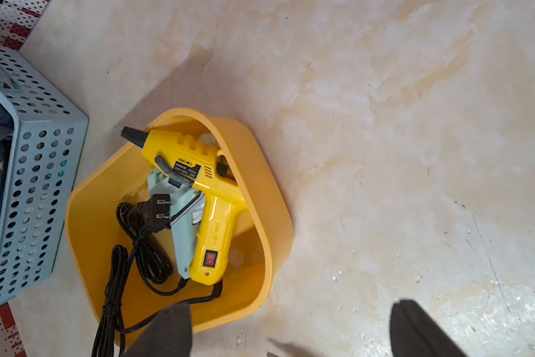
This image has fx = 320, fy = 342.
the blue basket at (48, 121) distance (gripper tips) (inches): 15.4
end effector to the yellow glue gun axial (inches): 6.7
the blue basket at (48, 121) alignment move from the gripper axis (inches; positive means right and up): (-10.8, -1.9)
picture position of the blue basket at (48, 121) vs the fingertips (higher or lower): higher
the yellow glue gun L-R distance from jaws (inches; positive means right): -3.7
